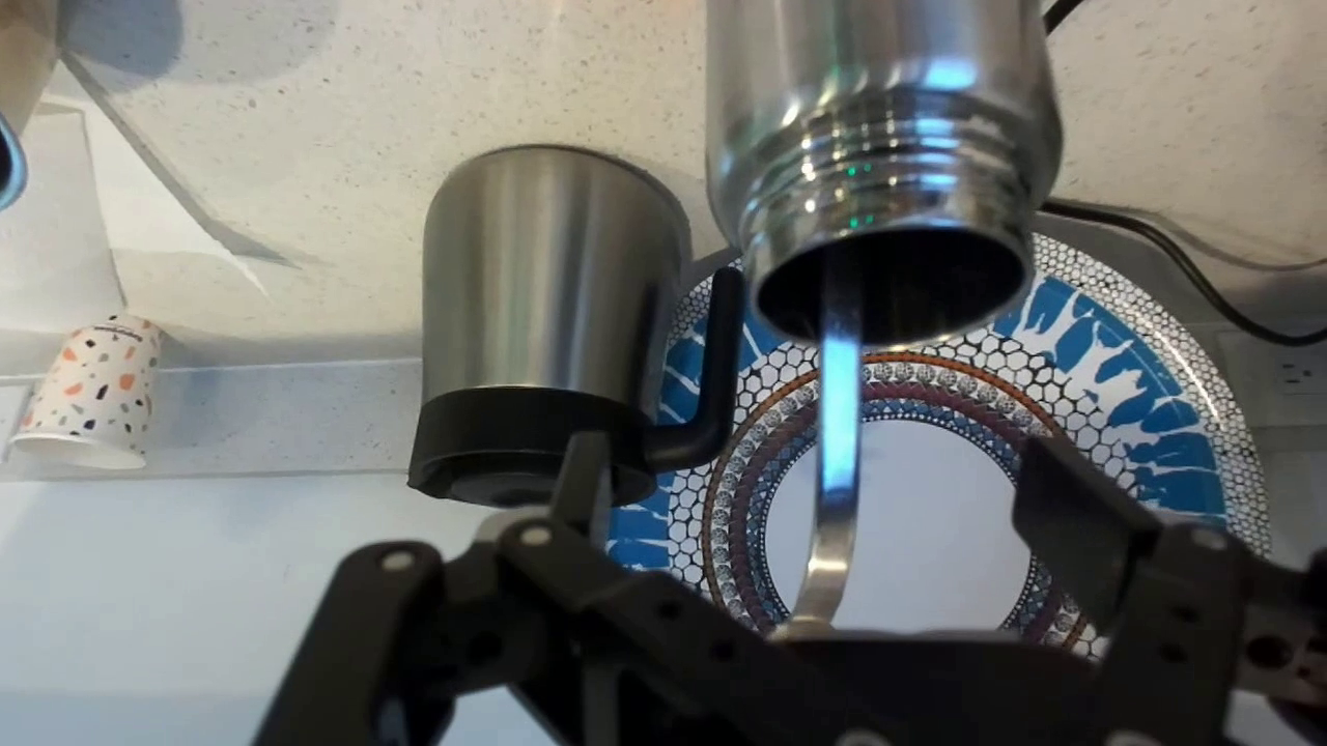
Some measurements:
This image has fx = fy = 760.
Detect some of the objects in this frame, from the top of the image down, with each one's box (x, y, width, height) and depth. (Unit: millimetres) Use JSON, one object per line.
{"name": "black cable", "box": [1040, 0, 287, 347], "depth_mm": 465}
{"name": "stainless steel bottle", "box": [707, 0, 355, 345], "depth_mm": 135}
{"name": "stainless steel mug", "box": [0, 0, 58, 208], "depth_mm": 270}
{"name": "white paper", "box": [43, 62, 223, 233], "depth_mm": 483}
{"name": "white paper", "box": [0, 112, 124, 222], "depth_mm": 525}
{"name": "stainless steel mug", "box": [410, 146, 333, 359], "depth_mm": 400}
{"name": "blue patterned plate", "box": [609, 236, 661, 419], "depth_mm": 467}
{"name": "silver metal spoon", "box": [773, 252, 89, 386], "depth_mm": 181}
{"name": "spotted paper cup", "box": [10, 315, 152, 154], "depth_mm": 584}

